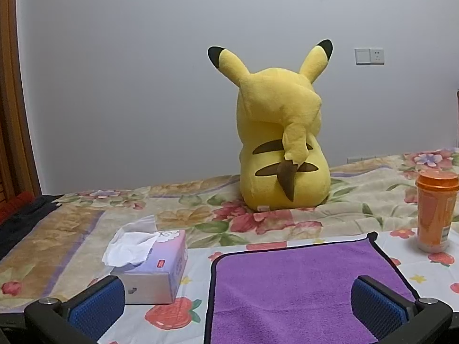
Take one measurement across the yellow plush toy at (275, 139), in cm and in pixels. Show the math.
Actual size ≈ 34.4 cm
Opposite edges: (271, 68), (280, 208)
Size in the image = sqrt((280 - 271)^2 + (208 - 68)^2) = 140 px
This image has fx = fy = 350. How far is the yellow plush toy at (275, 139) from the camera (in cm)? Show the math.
Distance from the camera = focal length * actual size / size in the image = 350 * 34.4 / 140 = 86.0 cm
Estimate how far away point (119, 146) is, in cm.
181.8
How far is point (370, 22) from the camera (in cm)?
164.6
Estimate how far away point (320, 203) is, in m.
0.879
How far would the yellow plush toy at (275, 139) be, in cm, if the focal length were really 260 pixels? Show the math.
Distance from the camera = focal length * actual size / size in the image = 260 * 34.4 / 140 = 63.9 cm
